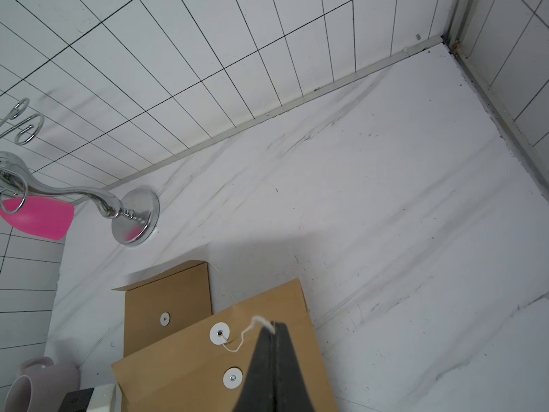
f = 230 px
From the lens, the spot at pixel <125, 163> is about 66 cm away.
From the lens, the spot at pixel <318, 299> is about 41 cm away.
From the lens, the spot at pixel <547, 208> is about 34 cm away.
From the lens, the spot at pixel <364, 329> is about 37 cm away.
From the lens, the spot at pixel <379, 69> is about 51 cm away.
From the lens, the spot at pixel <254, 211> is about 51 cm away.
